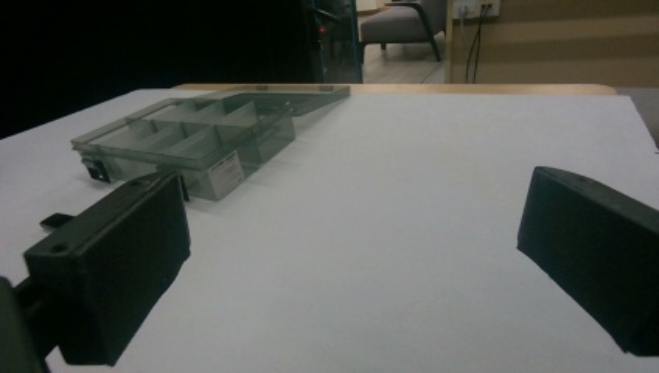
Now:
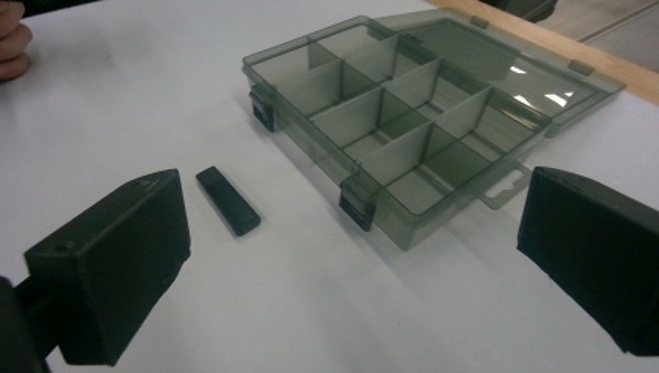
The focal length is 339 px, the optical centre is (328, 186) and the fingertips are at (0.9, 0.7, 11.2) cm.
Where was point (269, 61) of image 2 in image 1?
[97, 139]
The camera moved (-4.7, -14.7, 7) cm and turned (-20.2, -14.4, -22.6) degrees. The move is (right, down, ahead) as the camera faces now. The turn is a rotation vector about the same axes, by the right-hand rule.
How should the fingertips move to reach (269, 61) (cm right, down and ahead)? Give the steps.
Same point in image 1: (97, 139)
Lens distortion: small
With the camera's turn undone = (97, 139) rotated by (20.2, 14.4, 22.6) degrees = (238, -54)
Disparity in y = -54 − 61 = -115 px
Pixels from centre = -54 − 186 = -240 px
Depth = (focal length × move down − pixels from centre × move ahead) / disparity = (339 × (-14.7) − (-240) × 7) / (-115) = (-4983.3 − (-1680)) / (-115) = -3303.3 / (-115) = 28.7 cm
Right of the camera = (x − centre x) × depth / focal length = (269 − 328) × 28.7 / 339 = -5.0 cm
Down from the camera = (y − centre y) × depth / focal length = (61 − 186) × 28.7 / 339 = -10.6 cm
Offset = (right, down, depth) − fingertips = (-5.0, -10.6, 28.7) − (0.9, 0.7, 11.2) = (-5.9, -11.3, 17.5) cm
Between the fingers? no
